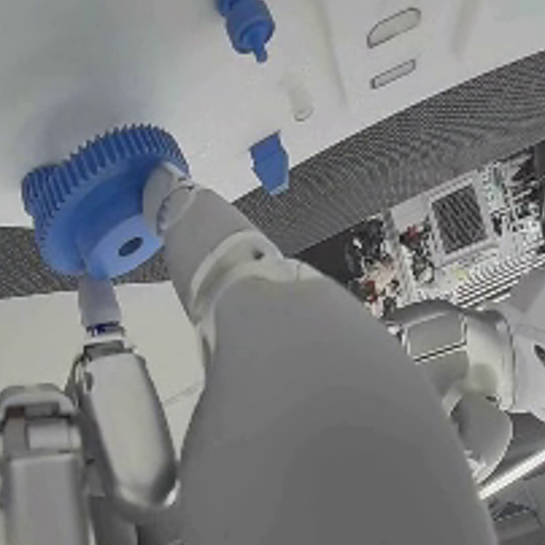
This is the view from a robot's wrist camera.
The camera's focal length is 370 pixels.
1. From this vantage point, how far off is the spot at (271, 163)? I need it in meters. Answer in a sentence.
From the lens, the spot at (271, 163) is about 0.215 m away.
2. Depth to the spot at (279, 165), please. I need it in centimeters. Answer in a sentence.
The camera is separated from the spot at (279, 165) by 21.5 cm.
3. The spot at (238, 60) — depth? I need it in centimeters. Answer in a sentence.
The spot at (238, 60) appears at a camera distance of 14.0 cm.
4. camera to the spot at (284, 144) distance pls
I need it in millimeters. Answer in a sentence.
From where the picture was taken, the spot at (284, 144) is about 236 mm away.
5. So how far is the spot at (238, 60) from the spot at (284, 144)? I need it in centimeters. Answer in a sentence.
The segment joining the spot at (238, 60) and the spot at (284, 144) has a length of 9.8 cm.
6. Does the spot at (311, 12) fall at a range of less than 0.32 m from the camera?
Yes
